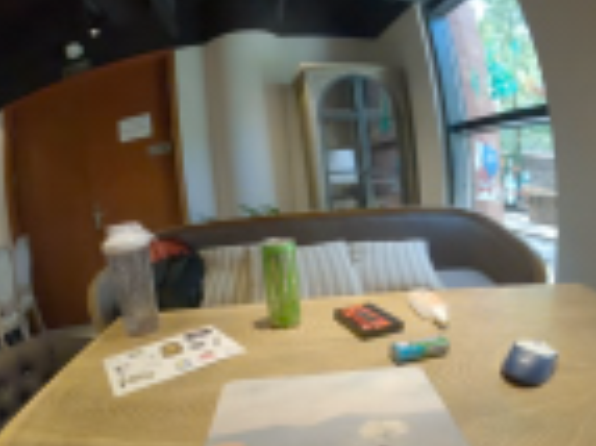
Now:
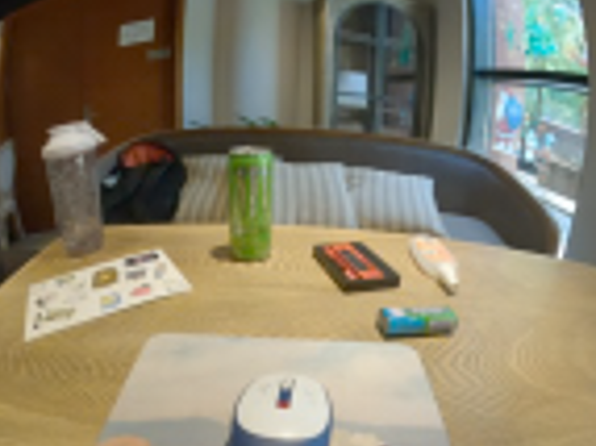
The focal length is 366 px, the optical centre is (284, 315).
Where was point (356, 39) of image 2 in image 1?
[338, 116]
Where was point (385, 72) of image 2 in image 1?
[369, 144]
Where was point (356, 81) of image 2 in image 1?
[344, 158]
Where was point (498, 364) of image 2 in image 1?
[484, 368]
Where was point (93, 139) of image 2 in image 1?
[146, 237]
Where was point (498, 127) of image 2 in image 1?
[479, 177]
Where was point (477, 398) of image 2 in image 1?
[469, 390]
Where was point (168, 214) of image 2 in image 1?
[195, 302]
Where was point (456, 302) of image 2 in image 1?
[448, 332]
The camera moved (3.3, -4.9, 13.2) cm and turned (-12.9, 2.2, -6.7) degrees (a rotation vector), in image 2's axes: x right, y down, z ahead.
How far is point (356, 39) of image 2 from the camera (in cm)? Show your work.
Match in image 1: (338, 116)
Lens distortion: too large to triangulate
Depth by eye: about 201.8 cm
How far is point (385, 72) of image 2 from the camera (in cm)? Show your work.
Match in image 1: (369, 144)
Lens distortion: too large to triangulate
Depth by eye: about 213.4 cm
